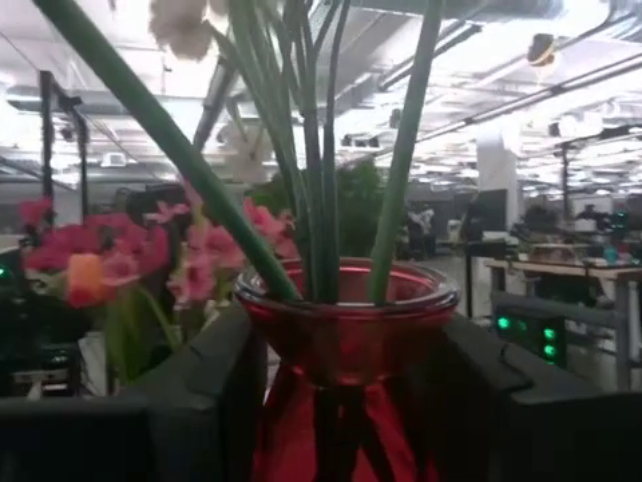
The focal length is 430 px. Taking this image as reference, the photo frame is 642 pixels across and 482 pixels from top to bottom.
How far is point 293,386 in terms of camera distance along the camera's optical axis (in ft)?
0.266

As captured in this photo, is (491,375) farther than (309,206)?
No

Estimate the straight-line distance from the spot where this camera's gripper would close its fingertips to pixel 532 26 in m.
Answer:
3.990

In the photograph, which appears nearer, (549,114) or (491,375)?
(491,375)

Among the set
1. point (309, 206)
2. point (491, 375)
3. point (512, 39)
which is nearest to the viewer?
point (491, 375)

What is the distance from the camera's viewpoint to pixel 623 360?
3064 mm

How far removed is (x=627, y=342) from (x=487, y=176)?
1.847 m

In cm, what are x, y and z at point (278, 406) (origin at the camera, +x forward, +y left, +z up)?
(8.2, 0.8, -3.1)

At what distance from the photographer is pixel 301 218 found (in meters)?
0.097

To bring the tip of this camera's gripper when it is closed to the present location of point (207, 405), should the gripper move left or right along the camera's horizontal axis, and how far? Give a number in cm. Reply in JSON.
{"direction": "left", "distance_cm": 1.8}

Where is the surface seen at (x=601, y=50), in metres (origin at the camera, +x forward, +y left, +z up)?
(3.736, -2.337, 1.594)

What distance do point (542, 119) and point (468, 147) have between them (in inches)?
27.14

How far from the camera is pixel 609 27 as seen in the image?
10.969ft

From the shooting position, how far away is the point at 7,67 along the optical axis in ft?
12.275

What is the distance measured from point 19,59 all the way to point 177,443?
15.586 feet

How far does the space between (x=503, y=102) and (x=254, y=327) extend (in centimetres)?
492.4

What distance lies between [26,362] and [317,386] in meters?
0.441

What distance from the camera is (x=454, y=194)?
14.479 ft

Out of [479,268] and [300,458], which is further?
[479,268]

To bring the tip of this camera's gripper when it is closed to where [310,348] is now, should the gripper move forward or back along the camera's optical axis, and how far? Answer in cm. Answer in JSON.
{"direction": "back", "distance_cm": 3.2}

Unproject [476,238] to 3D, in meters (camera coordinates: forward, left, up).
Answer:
(4.127, -1.442, 0.020)

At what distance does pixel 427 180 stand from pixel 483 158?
581 mm

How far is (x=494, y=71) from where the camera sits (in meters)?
4.215

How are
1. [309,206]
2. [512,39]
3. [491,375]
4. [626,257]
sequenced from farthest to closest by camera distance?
[512,39]
[626,257]
[309,206]
[491,375]

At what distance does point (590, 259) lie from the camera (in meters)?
3.379

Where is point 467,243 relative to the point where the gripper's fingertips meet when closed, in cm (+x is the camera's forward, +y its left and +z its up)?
(406.1, -136.6, 0.0)

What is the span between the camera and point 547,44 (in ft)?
12.122
